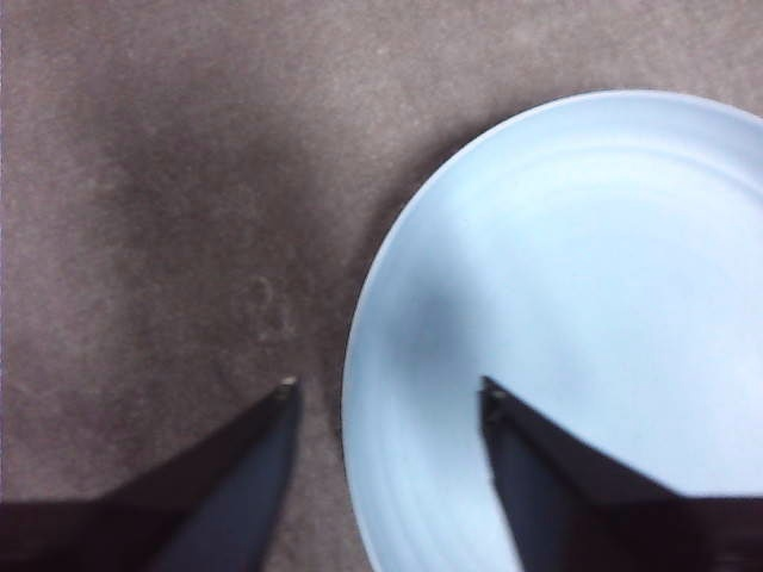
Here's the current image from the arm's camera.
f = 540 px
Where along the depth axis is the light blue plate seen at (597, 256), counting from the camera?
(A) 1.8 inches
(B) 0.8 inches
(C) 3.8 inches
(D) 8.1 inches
(D) 8.1 inches
